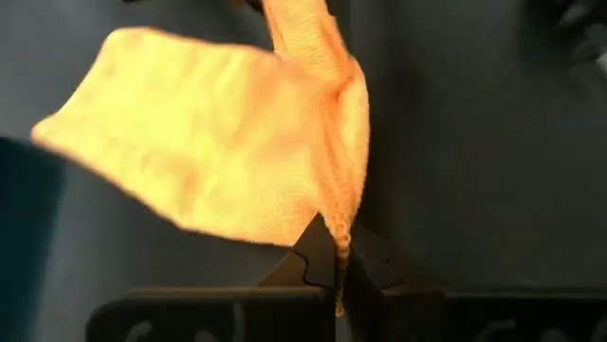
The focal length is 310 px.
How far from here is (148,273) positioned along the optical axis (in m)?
0.229

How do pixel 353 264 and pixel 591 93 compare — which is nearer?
pixel 353 264

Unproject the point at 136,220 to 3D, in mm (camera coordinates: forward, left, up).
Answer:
(250, 139, -38)

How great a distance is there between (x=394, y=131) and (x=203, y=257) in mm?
165

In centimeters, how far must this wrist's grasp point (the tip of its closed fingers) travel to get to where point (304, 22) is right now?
10.0

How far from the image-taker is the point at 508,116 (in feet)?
0.661

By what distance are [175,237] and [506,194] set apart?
23.0 centimetres

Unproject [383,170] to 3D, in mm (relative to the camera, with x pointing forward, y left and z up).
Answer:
(211, -53, 2)

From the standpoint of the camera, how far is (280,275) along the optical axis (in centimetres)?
6.3

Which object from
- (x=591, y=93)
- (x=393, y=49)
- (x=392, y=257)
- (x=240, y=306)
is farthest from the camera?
(x=393, y=49)

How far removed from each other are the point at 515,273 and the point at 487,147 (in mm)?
78

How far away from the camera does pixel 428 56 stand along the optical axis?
23.4cm

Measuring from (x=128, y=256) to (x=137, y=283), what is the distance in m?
0.024

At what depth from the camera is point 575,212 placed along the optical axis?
0.565ft

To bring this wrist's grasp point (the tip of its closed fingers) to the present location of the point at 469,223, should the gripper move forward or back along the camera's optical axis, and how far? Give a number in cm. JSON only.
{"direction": "forward", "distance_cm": 7.5}

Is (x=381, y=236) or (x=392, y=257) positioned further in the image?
(x=381, y=236)

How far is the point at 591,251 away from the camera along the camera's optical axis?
0.164m

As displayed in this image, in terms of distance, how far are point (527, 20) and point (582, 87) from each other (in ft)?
0.214

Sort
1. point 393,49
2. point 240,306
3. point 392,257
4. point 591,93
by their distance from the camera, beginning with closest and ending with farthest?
1. point 240,306
2. point 392,257
3. point 591,93
4. point 393,49

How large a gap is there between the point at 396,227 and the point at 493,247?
55mm

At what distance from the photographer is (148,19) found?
1.140 feet

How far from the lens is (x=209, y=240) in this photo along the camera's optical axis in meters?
0.226

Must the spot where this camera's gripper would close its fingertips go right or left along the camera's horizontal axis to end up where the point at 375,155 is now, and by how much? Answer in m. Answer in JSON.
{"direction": "right", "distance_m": 0.039}

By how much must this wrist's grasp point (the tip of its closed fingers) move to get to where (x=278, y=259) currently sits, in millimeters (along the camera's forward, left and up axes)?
(97, 29, -39)

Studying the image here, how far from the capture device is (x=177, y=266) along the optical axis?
22.5 centimetres

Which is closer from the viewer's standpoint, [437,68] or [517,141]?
[517,141]

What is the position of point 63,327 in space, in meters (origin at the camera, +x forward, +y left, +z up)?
(0.231, 0.185, -0.117)
